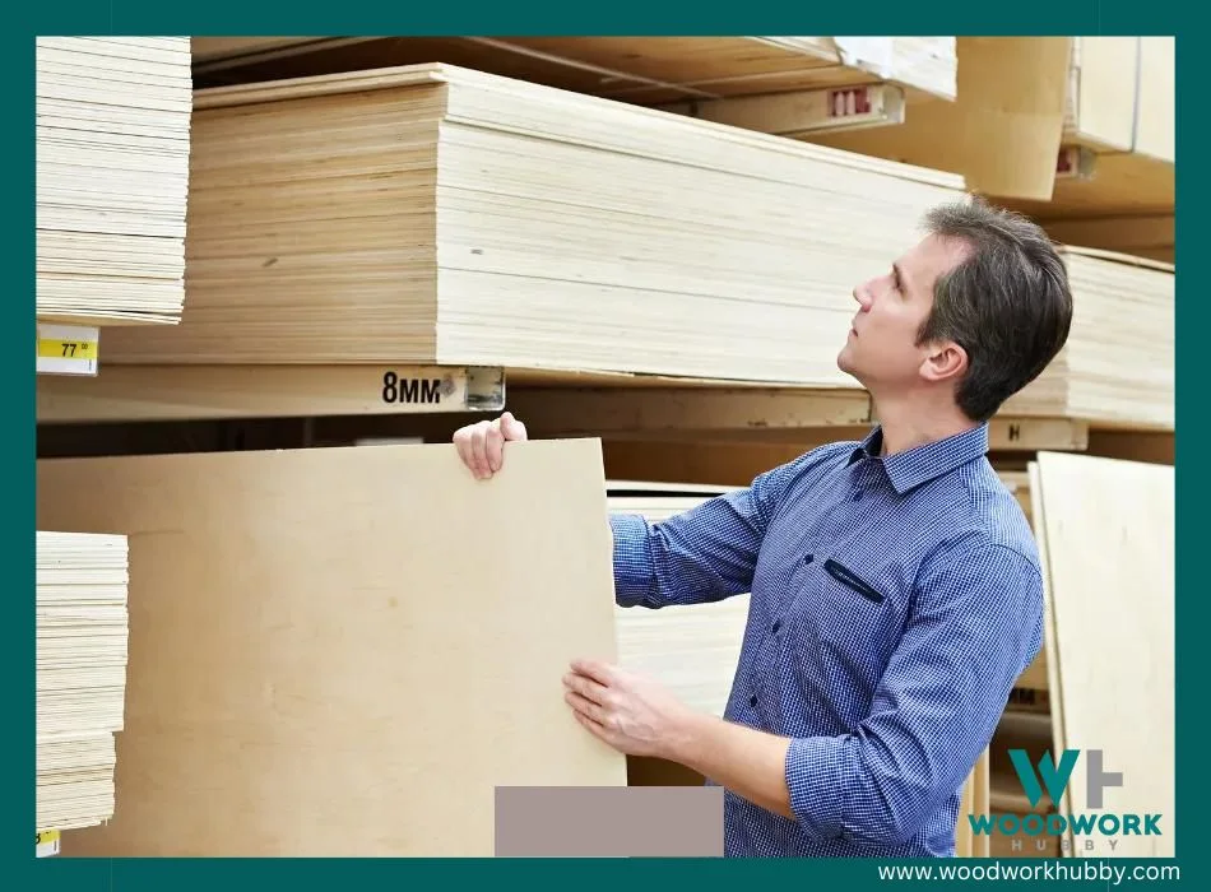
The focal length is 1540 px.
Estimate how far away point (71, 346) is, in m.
2.607
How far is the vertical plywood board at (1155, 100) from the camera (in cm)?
487.1
